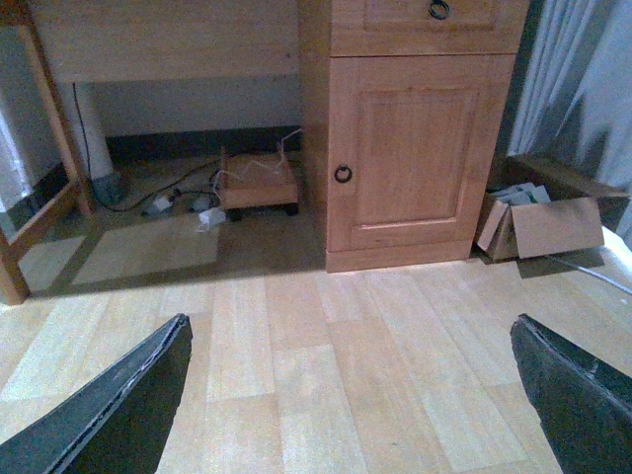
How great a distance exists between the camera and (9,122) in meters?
1.008

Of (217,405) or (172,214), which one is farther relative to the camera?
(172,214)

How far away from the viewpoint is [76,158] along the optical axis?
1245 millimetres

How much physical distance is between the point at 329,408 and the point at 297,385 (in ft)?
0.252

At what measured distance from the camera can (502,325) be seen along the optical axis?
873 millimetres

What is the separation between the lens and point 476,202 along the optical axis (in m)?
1.030

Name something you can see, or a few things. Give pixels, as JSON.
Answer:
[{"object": "cardboard box", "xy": [540, 221]}]

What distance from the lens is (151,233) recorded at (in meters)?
1.248

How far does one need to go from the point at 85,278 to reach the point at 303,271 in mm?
583

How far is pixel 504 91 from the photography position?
889mm

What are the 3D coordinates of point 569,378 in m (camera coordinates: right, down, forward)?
(0.052, 0.028, 0.079)

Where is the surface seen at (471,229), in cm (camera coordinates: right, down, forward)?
(42.3, -3.3, 106.9)

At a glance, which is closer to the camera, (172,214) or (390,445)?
(390,445)

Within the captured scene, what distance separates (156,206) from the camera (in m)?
1.379

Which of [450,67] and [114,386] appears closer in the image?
[114,386]

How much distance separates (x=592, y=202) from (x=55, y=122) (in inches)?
59.21

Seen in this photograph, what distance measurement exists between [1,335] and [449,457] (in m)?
0.944

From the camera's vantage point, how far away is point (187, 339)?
98mm
